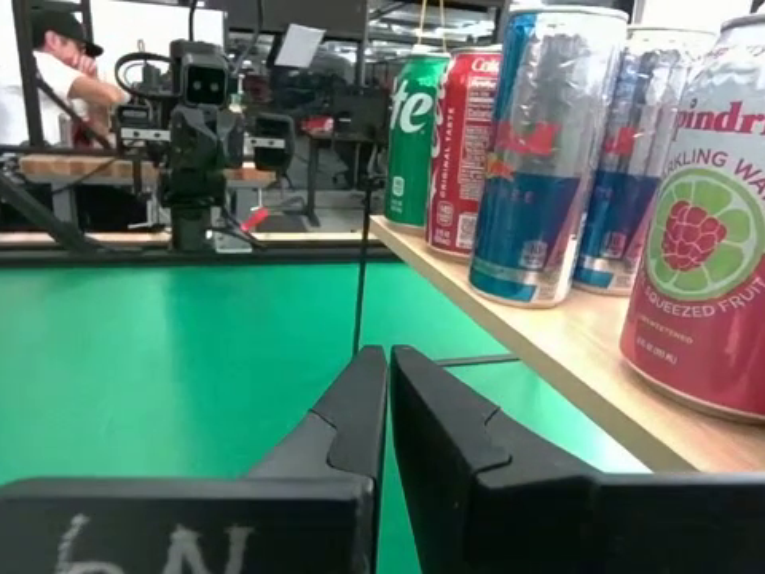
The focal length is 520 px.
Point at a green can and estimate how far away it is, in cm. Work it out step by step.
Pixel: (411, 117)
Endpoints: (399, 224), (424, 55)
Span in the image = √((424 − 399)² + (224 − 55)²) = 171 px
Physical span ≈ 11.8 cm
Depth = focal length × physical span ÷ span in the image = 520 × 11.8 ÷ 171 = 35.9 cm
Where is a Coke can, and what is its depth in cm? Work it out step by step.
Pixel: (466, 98)
Endpoints: (445, 254), (473, 47)
Span in the image = √((473 − 445)² + (254 − 47)²) = 209 px
Physical span ≈ 12.2 cm
Depth = focal length × physical span ÷ span in the image = 520 × 12.2 ÷ 209 = 30.4 cm
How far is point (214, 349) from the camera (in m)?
0.544
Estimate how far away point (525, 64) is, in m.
0.241
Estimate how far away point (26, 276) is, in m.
0.720
